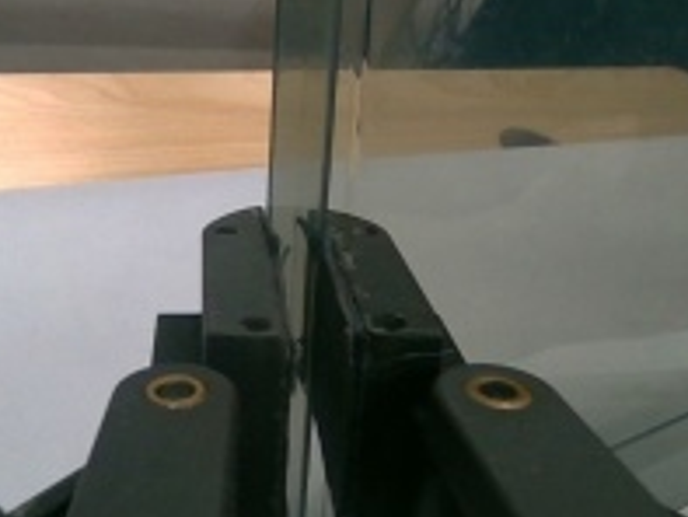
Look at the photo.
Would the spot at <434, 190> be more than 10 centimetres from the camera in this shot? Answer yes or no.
Yes.
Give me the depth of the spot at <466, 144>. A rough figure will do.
16 centimetres.
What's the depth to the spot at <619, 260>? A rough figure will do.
20 centimetres.
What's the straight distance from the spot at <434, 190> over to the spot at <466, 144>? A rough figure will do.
1 centimetre.
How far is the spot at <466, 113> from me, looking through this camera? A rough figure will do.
16 centimetres.
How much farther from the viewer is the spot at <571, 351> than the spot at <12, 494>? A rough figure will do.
4 centimetres.
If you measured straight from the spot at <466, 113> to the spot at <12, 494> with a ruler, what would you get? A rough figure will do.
13 centimetres.
